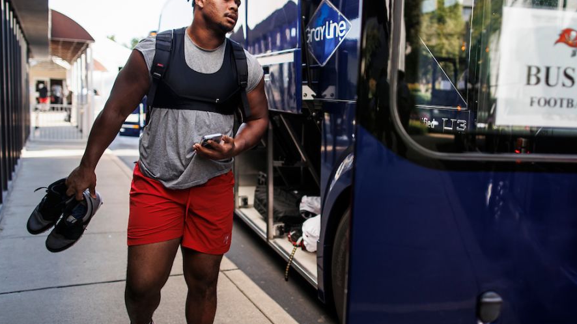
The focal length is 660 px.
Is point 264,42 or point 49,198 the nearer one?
point 49,198

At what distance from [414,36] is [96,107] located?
2192 centimetres

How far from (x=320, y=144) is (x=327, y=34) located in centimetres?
126

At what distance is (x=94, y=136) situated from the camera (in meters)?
3.01

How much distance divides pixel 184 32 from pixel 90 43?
1728 cm

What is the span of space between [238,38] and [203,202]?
12.1 ft

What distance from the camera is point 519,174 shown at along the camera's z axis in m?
1.85

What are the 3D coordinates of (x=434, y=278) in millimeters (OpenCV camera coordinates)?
(413, 330, 1840)

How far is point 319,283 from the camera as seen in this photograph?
14.1 feet

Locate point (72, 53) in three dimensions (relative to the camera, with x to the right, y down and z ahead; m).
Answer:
(-8.40, -4.25, 26.57)

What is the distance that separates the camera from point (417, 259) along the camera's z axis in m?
1.83

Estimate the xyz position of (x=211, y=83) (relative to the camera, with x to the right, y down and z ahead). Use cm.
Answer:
(-35, -36, 309)

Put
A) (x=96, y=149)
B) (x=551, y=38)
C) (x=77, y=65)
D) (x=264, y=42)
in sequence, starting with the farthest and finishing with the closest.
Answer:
(x=77, y=65), (x=264, y=42), (x=96, y=149), (x=551, y=38)

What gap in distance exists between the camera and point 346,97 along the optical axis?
4.04 metres

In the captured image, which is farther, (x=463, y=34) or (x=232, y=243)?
(x=232, y=243)

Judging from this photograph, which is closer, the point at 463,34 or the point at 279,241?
the point at 463,34

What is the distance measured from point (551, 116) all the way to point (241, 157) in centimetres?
535

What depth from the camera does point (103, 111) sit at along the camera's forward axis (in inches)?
120

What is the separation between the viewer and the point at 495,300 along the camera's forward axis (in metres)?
1.87

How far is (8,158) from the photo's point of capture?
1015 cm

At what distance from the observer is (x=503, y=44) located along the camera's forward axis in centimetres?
183

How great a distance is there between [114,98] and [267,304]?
2.35m

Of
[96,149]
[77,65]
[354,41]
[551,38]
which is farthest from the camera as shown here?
[77,65]
